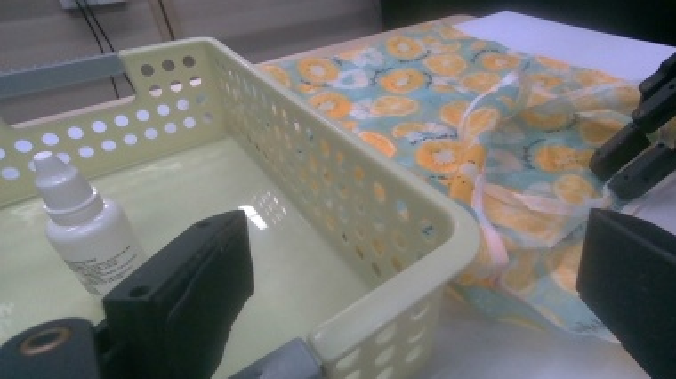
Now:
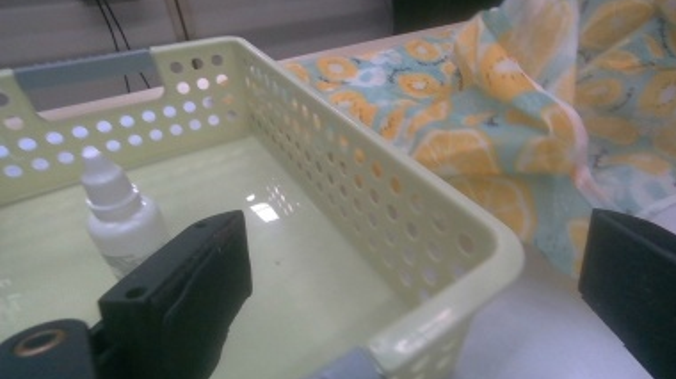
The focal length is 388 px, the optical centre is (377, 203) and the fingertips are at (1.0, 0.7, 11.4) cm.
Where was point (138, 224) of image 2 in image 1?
[99, 226]
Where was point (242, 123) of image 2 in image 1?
[219, 125]
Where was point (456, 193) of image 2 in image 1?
[417, 180]
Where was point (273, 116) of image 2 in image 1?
[247, 116]
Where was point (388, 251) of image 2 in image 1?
[359, 244]
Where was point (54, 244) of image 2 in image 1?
[27, 250]
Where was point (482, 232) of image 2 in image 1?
[441, 216]
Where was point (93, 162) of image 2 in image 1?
[48, 165]
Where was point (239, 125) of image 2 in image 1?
[216, 127]
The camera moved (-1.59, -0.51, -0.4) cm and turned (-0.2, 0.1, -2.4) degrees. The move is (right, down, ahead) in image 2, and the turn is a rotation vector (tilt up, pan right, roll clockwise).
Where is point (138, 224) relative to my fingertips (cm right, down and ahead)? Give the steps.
In image 1: (99, 226)
Lens distortion: small
Without the rotation = (99, 226) rotated by (0.2, -0.1, 2.4) degrees = (97, 213)
Shift in x = 97 - 138 = -41 px
Pixels from centre = 97 - 377 = -280 px
Depth = (focal length × move right - pixels from centre × move ahead) / shift = (388 × (-1.59) - (-280) × (-0.4)) / (-41) = (-616.92 - 112) / (-41) = -728.92 / (-41) = 17.8 cm
Right of the camera = (x - centre x) × depth / focal length = (138 - 377) × 17.8 / 388 = -11.0 cm
Down from the camera = (y - centre y) × depth / focal length = (224 - 203) × 17.8 / 388 = 1.0 cm
Offset = (right, down, depth) - fingertips = (-11.0, 1.0, 17.8) - (1.0, 0.7, 11.4) = (-12.0, 0.3, 6.4) cm
If I closed now, would that point be between the fingertips? no
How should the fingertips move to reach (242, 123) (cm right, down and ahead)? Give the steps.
In image 1: (219, 125)
Lens distortion: small
Without the rotation = (219, 125) rotated by (0.2, -0.1, 2.4) degrees = (222, 117)
Shift in x = 222 - 242 = -20 px
Pixels from centre = 222 - 377 = -155 px
Depth = (focal length × move right - pixels from centre × move ahead) / shift = (388 × (-1.59) - (-155) × (-0.4)) / (-20) = (-616.92 - 62) / (-20) = -678.92 / (-20) = 33.9 cm
Right of the camera = (x - centre x) × depth / focal length = (242 - 377) × 33.9 / 388 = -11.8 cm
Down from the camera = (y - centre y) × depth / focal length = (123 - 203) × 33.9 / 388 = -7.0 cm
Offset = (right, down, depth) - fingertips = (-11.8, -7.0, 33.9) - (1.0, 0.7, 11.4) = (-12.8, -7.7, 22.5) cm
If I closed now, would that point be between the fingertips? no
